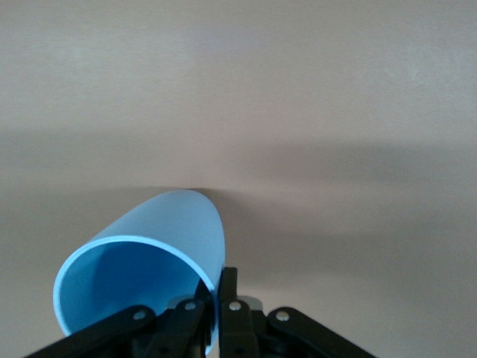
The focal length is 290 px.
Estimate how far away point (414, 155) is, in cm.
22.3
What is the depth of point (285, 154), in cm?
22.6
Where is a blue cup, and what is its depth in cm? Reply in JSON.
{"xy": [150, 259], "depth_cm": 19.6}
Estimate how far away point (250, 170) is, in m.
0.230
